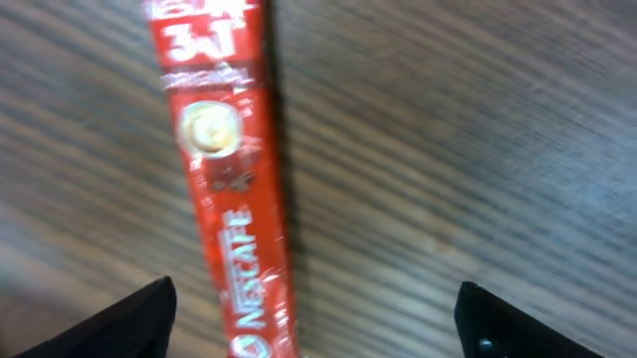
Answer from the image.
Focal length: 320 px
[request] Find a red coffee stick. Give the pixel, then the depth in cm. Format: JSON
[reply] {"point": [224, 169], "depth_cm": 9.5}
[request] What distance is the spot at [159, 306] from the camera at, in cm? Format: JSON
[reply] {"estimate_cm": 8.6}
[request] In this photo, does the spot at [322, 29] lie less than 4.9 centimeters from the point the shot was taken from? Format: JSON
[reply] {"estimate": false}
